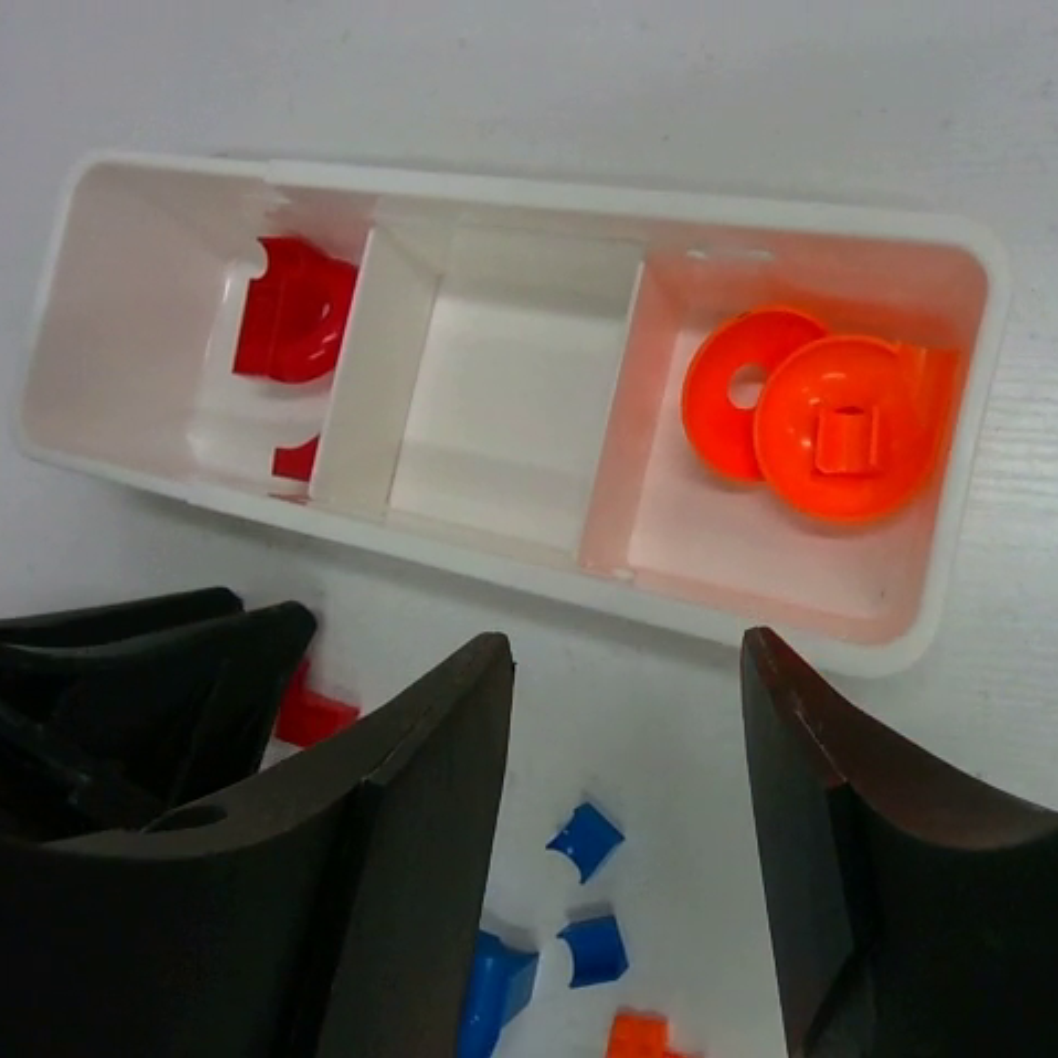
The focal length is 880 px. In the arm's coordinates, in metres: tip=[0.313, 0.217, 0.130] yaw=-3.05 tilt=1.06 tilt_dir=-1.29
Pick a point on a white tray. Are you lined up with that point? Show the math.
White tray: pixel (977, 422)
Going straight down, the gripper lands at: (697, 653)
Gap right in the picture ≈ 0.060 m
Gap up in the picture ≈ 0.045 m
Picture right, in the arm's axes = (cos(yaw), sin(yaw)) = (cos(-3.05), sin(-3.05)) = (-0.996, -0.091)
Picture up, in the arm's axes = (-sin(yaw), cos(yaw)) = (0.091, -0.996)
Move = gap right × picture right + gap up × picture up = 0.060 × (-0.996, -0.091) + 0.045 × (0.091, -0.996) = (-0.056, -0.050) m
Target = tip + move = (0.313, 0.217) + (-0.056, -0.050) = (0.257, 0.167) m
Length of the move = √((-0.056)² + (-0.050)²) = 0.075 m
Lined up (within 0.02 m)? 0.075 ≥ 0.02, so no
